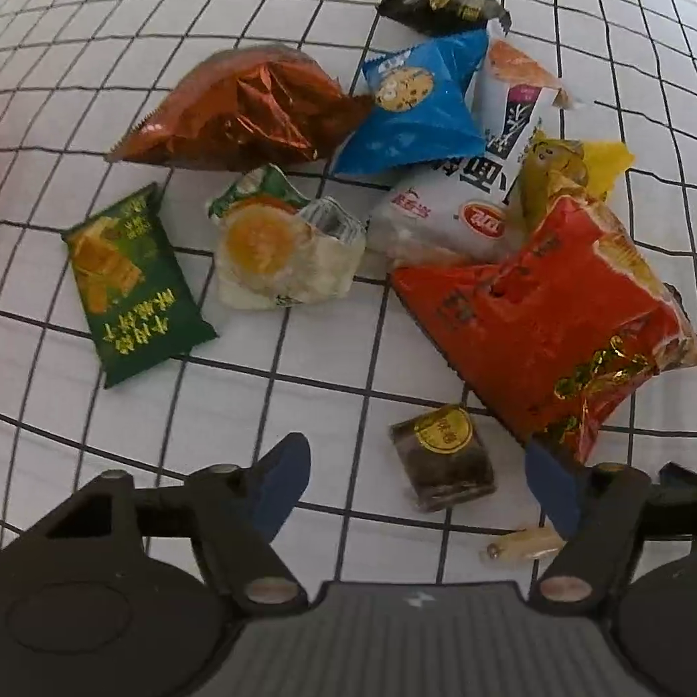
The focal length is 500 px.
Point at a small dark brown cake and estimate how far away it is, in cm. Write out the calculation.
Location: (443, 458)
Edge pixels: (426, 412), (461, 502)
Size in the image = sqrt((461 - 426)^2 + (502 - 412)^2) = 97 px
Real size ≈ 3.4 cm
Distance from the camera = focal length * real size / size in the image = 500 * 3.4 / 97 = 17.5 cm
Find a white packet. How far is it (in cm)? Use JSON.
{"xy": [445, 219], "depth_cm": 19.6}
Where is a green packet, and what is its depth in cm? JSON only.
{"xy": [130, 286], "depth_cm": 18.1}
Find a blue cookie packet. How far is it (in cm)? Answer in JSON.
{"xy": [418, 112], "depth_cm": 18.5}
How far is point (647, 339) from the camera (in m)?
0.150
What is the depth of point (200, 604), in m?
0.051
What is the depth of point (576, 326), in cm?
14.9
